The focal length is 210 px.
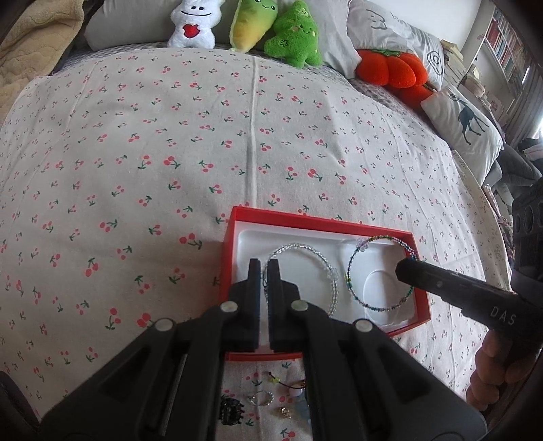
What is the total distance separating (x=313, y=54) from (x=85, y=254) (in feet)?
1.96

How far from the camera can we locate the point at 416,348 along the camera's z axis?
5.98 inches

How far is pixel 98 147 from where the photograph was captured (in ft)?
0.58

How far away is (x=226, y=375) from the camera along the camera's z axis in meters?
0.12

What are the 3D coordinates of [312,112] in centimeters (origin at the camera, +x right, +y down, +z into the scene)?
(7.7, -15.6, 29.0)

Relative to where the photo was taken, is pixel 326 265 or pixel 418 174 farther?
pixel 418 174

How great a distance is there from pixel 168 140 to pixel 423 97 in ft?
2.87

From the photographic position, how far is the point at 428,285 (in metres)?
0.11

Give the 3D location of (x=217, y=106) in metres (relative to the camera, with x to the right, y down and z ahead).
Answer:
(-0.061, -0.146, 0.252)

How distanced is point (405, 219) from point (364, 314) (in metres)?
0.18

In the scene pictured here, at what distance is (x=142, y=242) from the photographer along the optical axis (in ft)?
0.48

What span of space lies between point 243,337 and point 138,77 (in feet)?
1.15

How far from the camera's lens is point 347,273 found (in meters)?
0.15

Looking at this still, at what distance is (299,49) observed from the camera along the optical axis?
1.273 ft

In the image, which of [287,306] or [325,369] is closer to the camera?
[325,369]

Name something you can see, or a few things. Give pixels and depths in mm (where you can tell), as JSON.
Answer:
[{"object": "clear bracelet", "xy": [305, 271]}, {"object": "red box", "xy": [326, 224], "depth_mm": 149}]

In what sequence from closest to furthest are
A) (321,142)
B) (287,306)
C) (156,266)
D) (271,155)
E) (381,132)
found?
(287,306) < (156,266) < (271,155) < (321,142) < (381,132)

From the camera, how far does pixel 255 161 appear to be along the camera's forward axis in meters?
0.22
